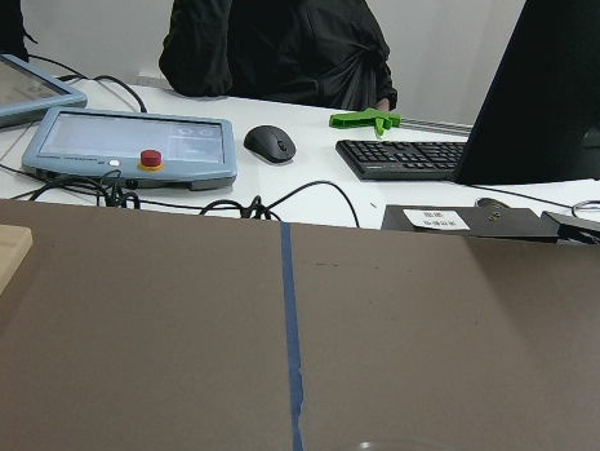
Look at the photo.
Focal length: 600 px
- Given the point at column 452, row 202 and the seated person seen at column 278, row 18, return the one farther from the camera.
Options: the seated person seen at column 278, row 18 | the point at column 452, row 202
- the seated person seen at column 278, row 18
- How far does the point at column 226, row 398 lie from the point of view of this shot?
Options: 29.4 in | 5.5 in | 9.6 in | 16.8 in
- 16.8 in
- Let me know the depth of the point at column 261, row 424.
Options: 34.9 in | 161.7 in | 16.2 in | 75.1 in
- 16.2 in
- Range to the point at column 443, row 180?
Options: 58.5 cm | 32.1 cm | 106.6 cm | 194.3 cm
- 106.6 cm
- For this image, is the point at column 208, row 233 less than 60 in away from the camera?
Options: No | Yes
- Yes
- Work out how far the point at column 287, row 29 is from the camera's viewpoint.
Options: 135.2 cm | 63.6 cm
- 135.2 cm
